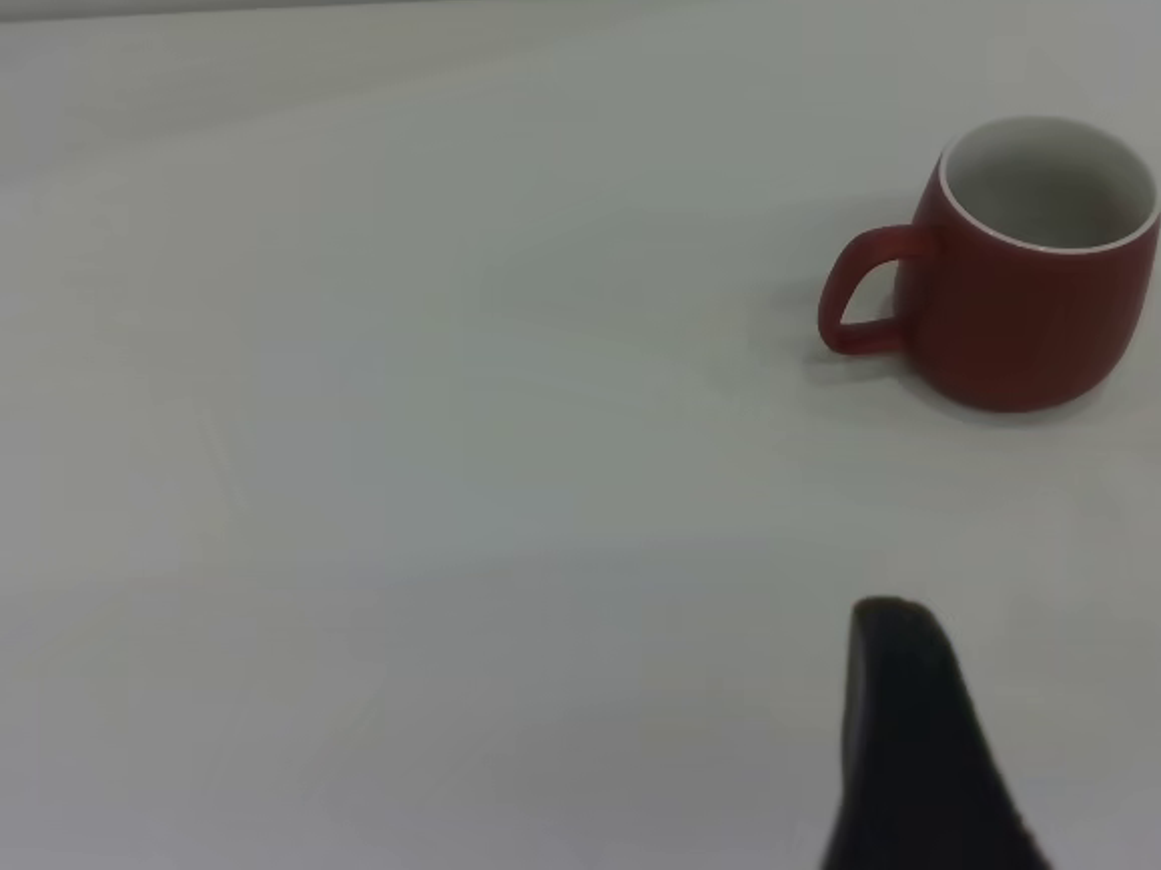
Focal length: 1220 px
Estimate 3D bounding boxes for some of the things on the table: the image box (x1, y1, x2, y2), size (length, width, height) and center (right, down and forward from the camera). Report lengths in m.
1. red mug: [818, 116, 1161, 411], [0.113, 0.084, 0.088], [0.157, -0.069, 0.475] m

